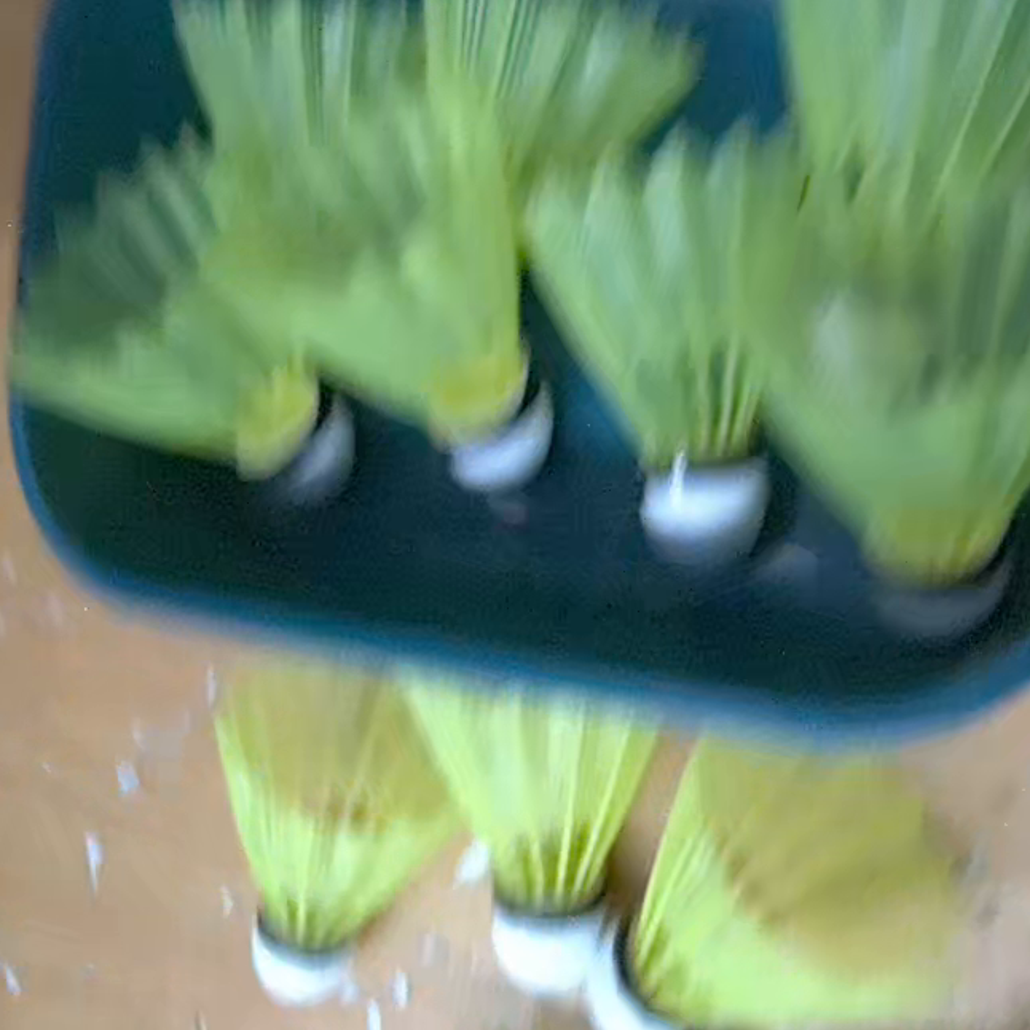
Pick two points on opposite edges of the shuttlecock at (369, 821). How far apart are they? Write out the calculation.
Actual size ~ 4.8 cm
Endpoints: (242, 843), (452, 808)
Size in pixels = sqrt((452 - 242)**2 + (843 - 808)**2) = 213 px
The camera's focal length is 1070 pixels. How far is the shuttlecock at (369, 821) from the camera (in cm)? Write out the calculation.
Depth = focal length * actual size / size in pixels = 1070 * 4.8 / 213 = 24.1 cm
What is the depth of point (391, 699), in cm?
24.8
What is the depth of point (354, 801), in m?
0.229
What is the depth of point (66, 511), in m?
0.237
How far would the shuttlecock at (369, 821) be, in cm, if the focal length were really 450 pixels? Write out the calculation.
Depth = focal length * actual size / size in pixels = 450 * 4.8 / 213 = 10.1 cm
